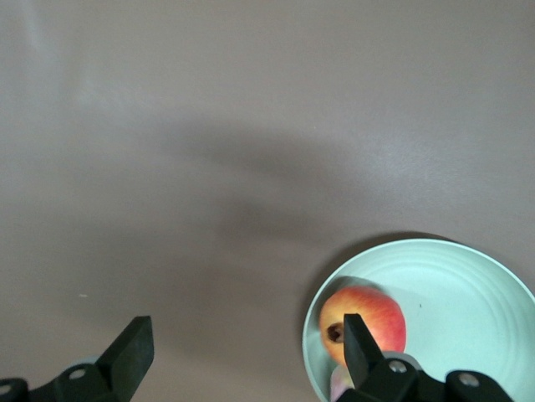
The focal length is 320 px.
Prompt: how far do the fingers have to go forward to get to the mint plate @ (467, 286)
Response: approx. 14.6 centimeters

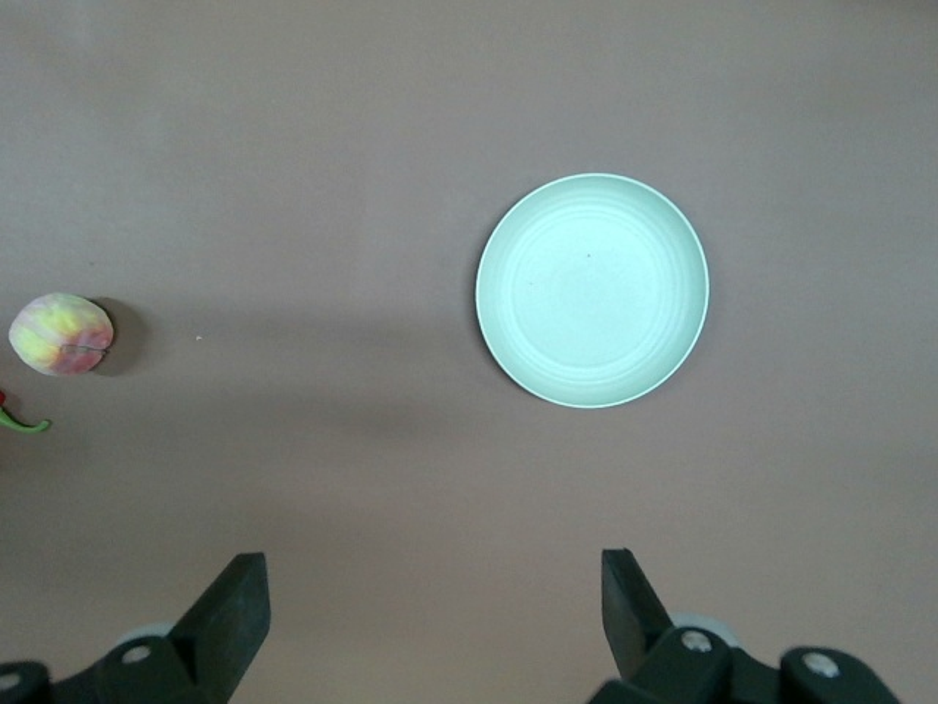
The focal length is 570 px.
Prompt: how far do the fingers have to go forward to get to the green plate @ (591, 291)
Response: approx. 40.9 centimeters

